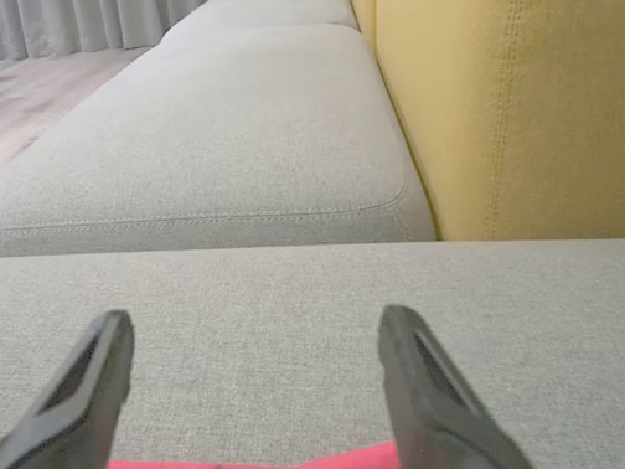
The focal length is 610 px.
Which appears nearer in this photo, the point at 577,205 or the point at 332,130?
the point at 577,205

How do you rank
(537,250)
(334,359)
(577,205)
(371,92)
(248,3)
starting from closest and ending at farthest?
(334,359), (537,250), (577,205), (371,92), (248,3)

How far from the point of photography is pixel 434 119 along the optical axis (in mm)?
711

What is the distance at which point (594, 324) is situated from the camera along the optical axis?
1.180 ft

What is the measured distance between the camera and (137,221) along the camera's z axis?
2.083ft

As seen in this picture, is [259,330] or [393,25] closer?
[259,330]

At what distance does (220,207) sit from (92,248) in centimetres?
14.6

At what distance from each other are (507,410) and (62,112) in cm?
251.3

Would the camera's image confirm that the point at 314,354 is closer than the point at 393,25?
Yes

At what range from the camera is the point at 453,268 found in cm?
43.2

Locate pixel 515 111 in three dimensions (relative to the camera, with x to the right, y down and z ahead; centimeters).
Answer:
(17.0, -10.4, 54.7)

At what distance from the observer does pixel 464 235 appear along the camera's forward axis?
63.9 centimetres

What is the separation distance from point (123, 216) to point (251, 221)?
13.9 cm

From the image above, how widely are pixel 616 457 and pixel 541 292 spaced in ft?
0.455

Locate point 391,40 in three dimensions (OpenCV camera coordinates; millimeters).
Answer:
(137, -344, 1134)

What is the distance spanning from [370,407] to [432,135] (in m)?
0.482

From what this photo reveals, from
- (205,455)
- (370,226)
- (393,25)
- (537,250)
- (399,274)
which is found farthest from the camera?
(393,25)

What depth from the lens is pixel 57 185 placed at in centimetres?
68.8

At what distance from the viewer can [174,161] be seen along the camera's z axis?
708mm

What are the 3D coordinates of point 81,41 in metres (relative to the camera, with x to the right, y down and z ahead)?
(-1.436, -1.198, 3.744)

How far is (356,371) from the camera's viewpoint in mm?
320

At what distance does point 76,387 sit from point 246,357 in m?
0.247

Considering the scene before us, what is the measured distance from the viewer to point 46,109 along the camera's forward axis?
252.2 cm
